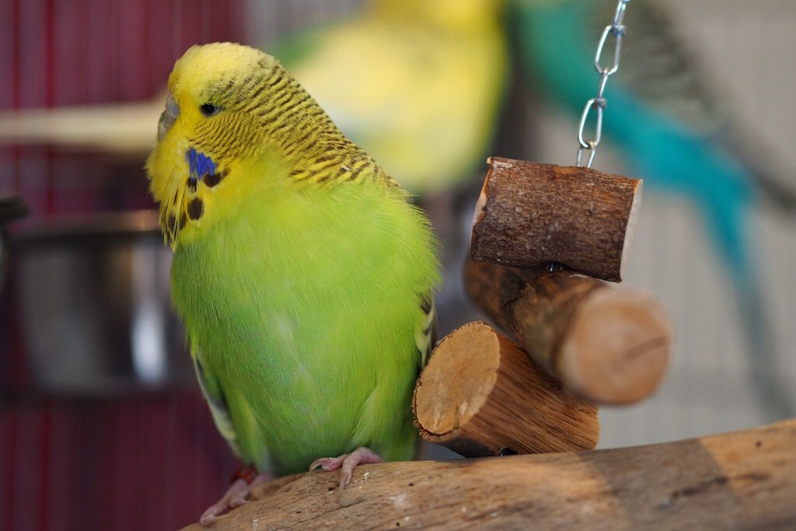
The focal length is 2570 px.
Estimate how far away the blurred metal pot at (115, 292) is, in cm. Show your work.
Edges: (103, 214), (103, 397)
Physical size ≈ 5.3 cm
Size in pixels = 397 - 214 = 183 px
Depth = focal length * physical size / size in pixels = 2570 * 5.3 / 183 = 74.4 cm
